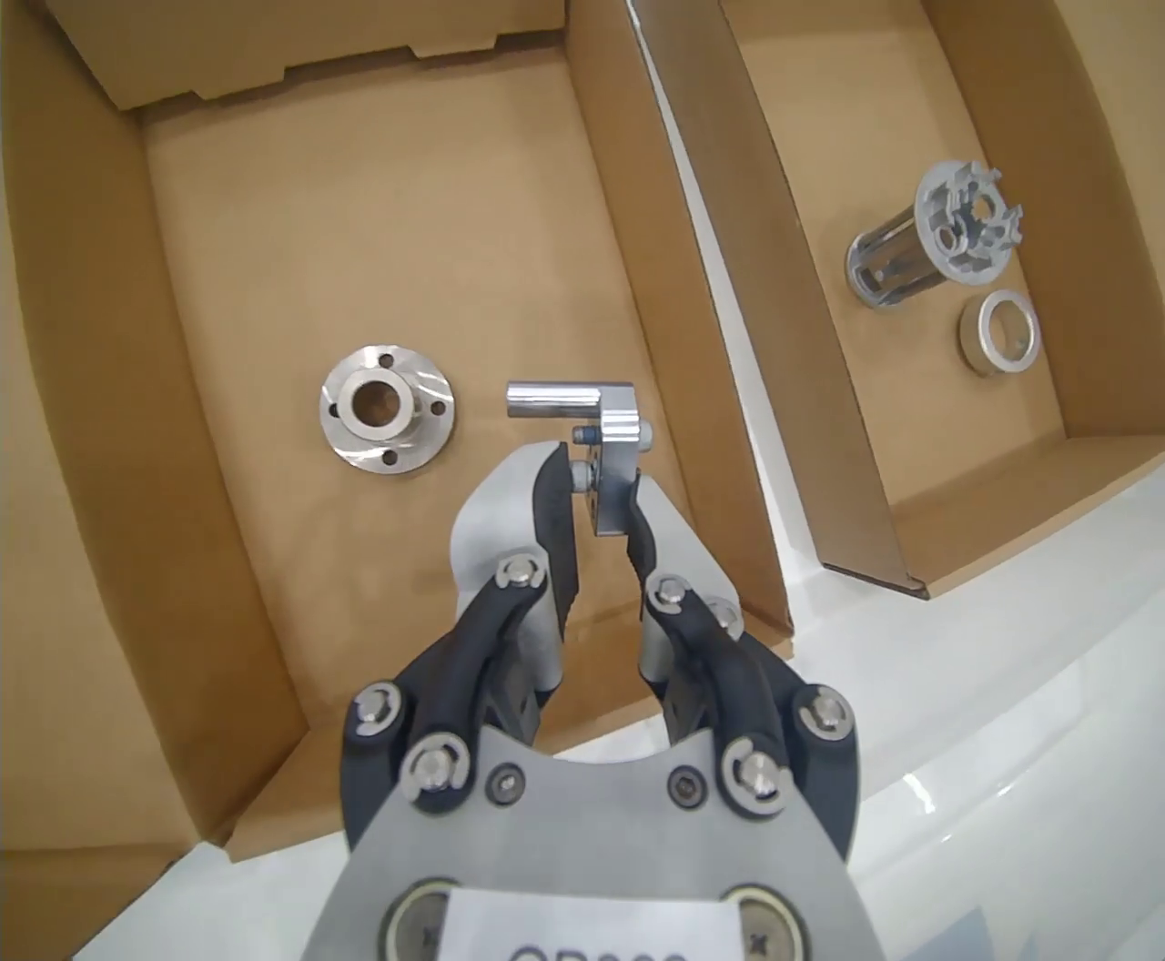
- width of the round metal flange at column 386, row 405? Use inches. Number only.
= 2.3
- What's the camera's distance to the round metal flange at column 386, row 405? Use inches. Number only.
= 7.8
